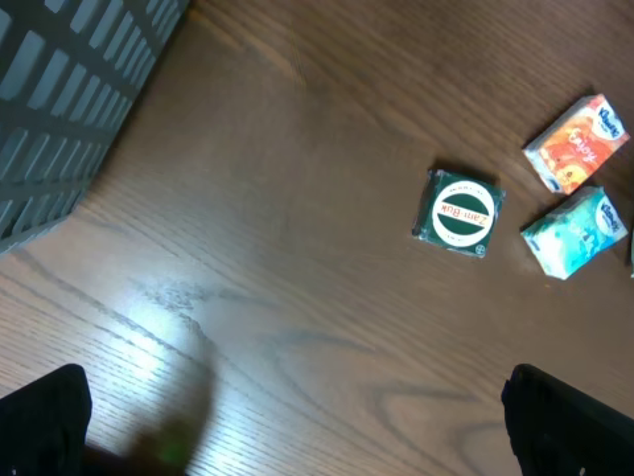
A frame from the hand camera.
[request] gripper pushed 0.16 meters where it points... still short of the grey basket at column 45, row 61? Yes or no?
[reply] no
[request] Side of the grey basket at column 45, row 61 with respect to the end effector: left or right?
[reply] left
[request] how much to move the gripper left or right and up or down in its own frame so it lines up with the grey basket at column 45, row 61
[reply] left 0.098 meters, up 0.061 meters
